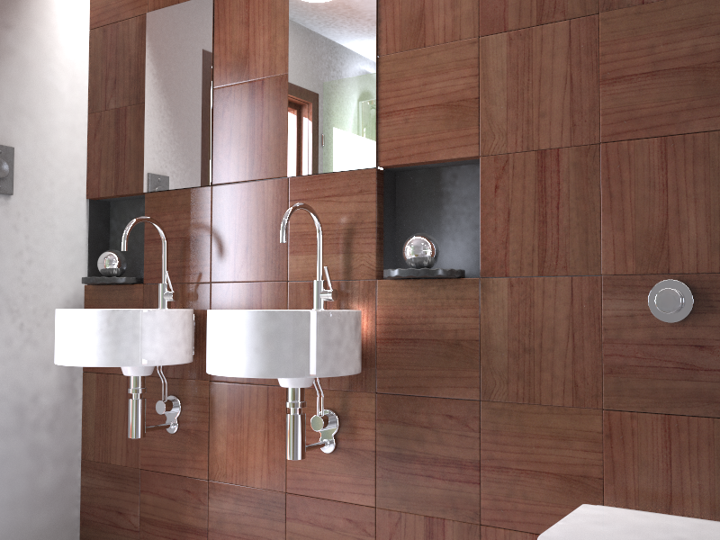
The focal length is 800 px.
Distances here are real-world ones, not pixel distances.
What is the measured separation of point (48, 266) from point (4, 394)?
0.46 meters

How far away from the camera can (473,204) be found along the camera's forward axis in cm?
222

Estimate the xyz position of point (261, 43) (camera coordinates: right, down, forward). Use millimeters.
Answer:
(-311, -714, 2517)

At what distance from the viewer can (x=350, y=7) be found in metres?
2.33

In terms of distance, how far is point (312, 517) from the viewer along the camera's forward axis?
2.33m

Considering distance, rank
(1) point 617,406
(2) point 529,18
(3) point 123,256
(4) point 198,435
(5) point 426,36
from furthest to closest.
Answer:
(3) point 123,256 > (4) point 198,435 > (5) point 426,36 > (2) point 529,18 > (1) point 617,406

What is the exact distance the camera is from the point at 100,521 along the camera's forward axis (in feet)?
9.29

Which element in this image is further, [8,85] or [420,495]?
[8,85]

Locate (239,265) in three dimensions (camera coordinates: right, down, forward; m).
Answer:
(-0.38, -0.02, 2.53)

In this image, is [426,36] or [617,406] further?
[426,36]

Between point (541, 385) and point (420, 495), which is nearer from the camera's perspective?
point (541, 385)

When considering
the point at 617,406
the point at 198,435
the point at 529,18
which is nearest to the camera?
the point at 617,406

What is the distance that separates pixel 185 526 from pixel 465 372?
3.76ft

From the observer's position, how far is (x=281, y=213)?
2.45 m

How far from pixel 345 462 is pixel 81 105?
5.43ft

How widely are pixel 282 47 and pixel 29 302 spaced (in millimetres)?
1233

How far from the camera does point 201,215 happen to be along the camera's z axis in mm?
2628

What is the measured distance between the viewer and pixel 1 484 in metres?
2.64

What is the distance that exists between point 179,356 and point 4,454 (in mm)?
765

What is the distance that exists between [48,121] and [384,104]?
130cm

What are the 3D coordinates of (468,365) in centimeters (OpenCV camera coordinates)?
(28, 25, 208)

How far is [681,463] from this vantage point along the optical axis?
70.4 inches

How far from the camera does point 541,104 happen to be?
201cm
